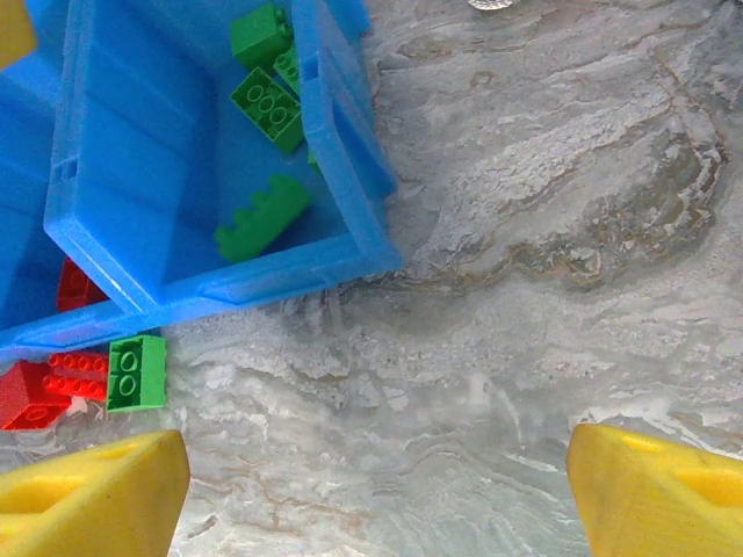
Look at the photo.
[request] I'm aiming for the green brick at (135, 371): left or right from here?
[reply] left
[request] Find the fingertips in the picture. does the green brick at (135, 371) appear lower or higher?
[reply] higher
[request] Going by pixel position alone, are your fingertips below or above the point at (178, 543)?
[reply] above
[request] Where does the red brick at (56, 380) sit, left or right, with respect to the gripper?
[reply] left
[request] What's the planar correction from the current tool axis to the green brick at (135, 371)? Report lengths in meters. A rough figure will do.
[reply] left by 0.16 / down by 0.12
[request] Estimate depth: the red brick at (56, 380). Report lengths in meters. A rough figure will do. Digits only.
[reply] 0.33
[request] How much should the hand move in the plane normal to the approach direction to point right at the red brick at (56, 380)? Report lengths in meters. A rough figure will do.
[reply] left by 0.23 / down by 0.13
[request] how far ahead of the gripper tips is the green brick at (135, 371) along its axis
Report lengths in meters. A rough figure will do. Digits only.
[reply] 0.18
